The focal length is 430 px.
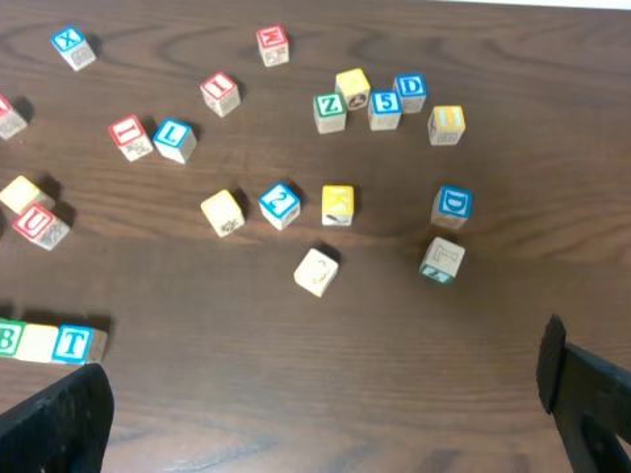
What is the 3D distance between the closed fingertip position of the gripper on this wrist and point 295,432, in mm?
311

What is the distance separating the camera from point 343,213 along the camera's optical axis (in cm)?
41.3

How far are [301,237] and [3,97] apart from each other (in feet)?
1.172

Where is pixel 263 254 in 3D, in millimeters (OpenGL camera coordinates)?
(-52, -18, -431)

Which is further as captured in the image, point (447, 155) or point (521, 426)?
point (447, 155)

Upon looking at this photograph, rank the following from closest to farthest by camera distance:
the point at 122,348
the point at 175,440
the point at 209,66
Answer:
1. the point at 175,440
2. the point at 122,348
3. the point at 209,66

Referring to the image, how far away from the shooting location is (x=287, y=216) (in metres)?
0.415

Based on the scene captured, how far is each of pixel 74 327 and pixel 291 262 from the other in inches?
7.99

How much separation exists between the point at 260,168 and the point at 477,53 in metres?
0.308

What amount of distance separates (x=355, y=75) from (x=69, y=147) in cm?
32.8

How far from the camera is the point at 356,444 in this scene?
0.371 metres

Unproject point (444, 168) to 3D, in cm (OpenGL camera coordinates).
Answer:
(14.2, 7.4, -46.6)

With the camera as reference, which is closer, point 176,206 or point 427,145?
point 176,206

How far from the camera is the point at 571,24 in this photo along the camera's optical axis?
0.542 meters

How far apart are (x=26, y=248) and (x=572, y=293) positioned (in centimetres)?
54.9

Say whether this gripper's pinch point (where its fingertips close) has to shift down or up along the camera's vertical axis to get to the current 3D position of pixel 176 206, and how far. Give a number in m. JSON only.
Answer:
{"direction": "up", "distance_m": 0.065}

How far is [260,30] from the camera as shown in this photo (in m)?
0.531

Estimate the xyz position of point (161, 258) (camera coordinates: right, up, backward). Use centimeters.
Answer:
(-15.5, -2.2, -42.8)

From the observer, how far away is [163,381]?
0.388 m

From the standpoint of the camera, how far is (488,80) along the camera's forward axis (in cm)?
50.9

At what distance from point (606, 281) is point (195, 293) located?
1.342 ft

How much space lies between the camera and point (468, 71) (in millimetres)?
514

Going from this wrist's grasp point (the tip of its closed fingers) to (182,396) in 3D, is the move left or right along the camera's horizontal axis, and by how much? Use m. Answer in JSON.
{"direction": "left", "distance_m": 0.120}

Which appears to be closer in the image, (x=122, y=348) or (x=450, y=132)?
(x=122, y=348)

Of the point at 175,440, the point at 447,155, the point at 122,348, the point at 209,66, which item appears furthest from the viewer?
the point at 209,66

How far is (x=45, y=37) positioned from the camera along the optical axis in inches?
20.70

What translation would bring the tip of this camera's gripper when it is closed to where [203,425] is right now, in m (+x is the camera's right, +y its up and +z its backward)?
(-0.099, -0.132, -0.280)
